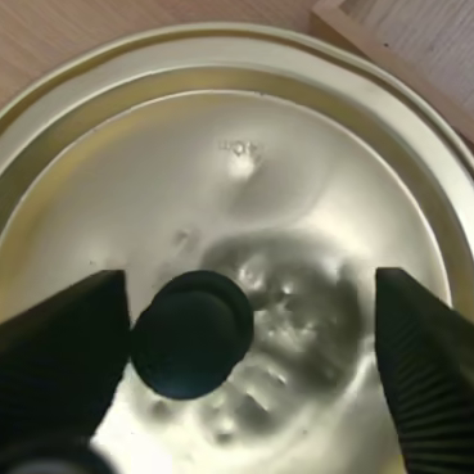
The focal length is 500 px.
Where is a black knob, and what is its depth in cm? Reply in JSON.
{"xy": [192, 332], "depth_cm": 10.8}
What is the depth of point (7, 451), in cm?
7.7
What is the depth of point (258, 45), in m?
0.144
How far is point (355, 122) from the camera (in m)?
0.144
